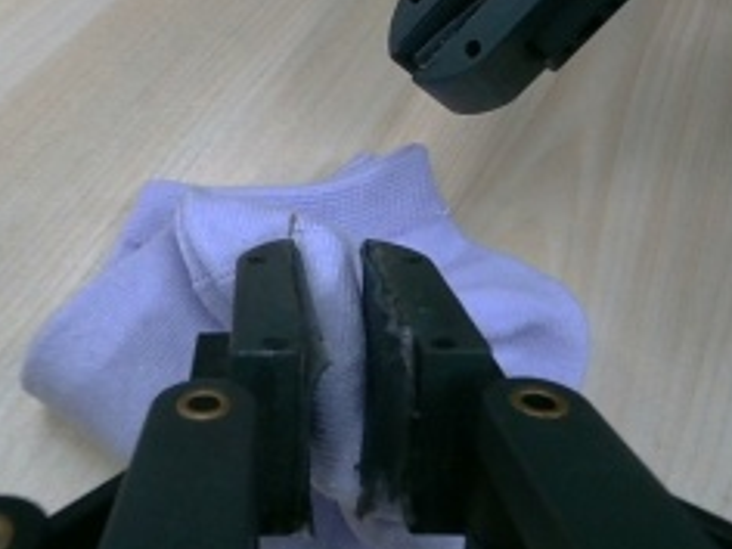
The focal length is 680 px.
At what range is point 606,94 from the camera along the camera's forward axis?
0.208 m

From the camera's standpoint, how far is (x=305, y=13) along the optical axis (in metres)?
0.194

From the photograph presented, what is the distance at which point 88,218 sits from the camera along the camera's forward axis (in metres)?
0.146

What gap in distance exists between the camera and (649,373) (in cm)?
16.5

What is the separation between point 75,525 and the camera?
0.059m

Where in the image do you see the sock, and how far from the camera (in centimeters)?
(504, 302), 13.4 centimeters

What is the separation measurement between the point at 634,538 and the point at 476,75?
89 millimetres

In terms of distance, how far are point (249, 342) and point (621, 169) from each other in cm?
15.3

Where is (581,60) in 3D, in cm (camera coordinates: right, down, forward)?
(6.5, -6.6, 21.3)

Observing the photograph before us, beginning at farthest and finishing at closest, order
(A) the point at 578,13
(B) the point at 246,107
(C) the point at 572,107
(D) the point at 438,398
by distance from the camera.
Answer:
(C) the point at 572,107 > (B) the point at 246,107 > (A) the point at 578,13 > (D) the point at 438,398

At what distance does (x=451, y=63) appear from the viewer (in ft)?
0.401

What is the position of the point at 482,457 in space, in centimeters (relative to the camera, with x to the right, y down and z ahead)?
(1.1, 1.7, 6.7)

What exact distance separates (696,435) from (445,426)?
110 mm

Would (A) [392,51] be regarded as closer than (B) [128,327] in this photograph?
No

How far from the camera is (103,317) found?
0.095 meters

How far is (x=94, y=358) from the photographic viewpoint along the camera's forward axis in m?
0.093

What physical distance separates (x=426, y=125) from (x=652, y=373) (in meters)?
0.082

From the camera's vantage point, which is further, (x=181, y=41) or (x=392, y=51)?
(x=181, y=41)
